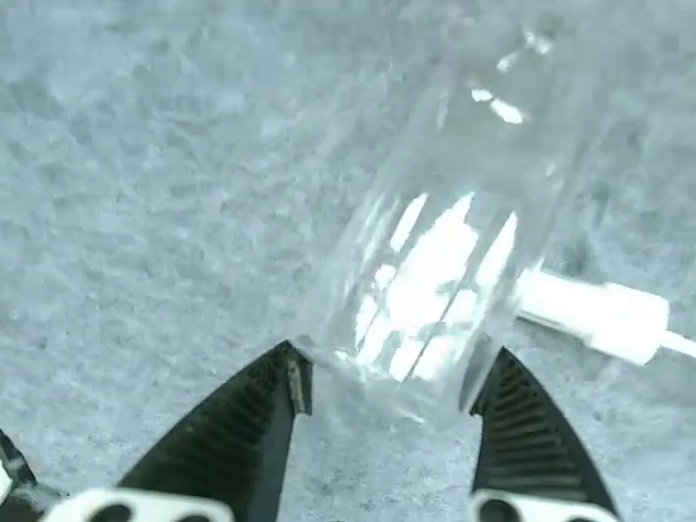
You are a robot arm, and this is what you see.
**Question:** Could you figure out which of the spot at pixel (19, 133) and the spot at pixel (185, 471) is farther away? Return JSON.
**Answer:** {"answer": "spot at pixel (19, 133)"}

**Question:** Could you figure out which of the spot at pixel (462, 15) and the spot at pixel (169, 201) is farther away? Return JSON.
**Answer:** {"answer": "spot at pixel (169, 201)"}

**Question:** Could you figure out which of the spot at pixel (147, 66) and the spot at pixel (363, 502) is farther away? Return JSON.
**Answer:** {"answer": "spot at pixel (363, 502)"}

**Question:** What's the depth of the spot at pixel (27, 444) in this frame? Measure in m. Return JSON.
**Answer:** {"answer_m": 0.215}

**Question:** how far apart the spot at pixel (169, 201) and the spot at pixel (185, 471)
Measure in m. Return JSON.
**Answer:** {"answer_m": 0.101}

